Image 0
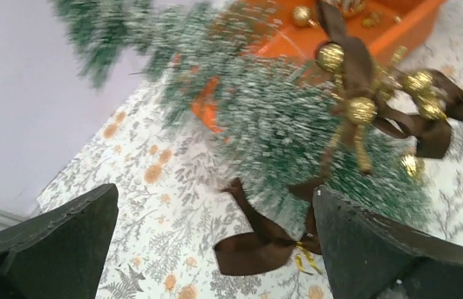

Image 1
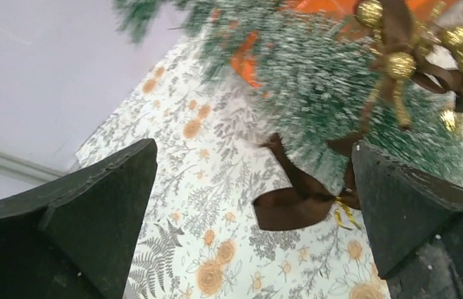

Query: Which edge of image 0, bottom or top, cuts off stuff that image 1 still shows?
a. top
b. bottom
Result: b.
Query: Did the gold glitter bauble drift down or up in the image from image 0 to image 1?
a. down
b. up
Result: b.
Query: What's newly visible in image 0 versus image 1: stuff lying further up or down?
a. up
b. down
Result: a.
